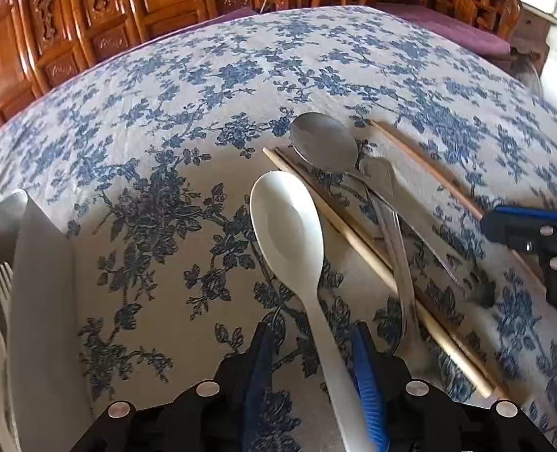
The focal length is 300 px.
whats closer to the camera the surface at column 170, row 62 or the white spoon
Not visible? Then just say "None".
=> the white spoon
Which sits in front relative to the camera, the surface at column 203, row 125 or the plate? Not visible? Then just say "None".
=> None
